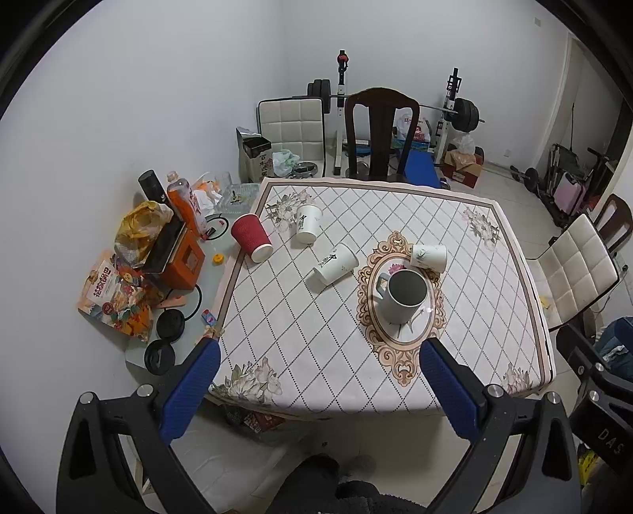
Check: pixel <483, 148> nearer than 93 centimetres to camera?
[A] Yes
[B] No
[B]
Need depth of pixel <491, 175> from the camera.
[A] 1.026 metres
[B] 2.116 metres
[B]
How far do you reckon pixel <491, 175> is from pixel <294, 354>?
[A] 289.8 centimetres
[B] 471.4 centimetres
[A]
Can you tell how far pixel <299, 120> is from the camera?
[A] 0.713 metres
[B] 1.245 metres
[B]
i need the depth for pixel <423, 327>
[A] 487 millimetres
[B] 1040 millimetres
[A]
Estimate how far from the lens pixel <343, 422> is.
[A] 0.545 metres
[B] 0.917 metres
[B]
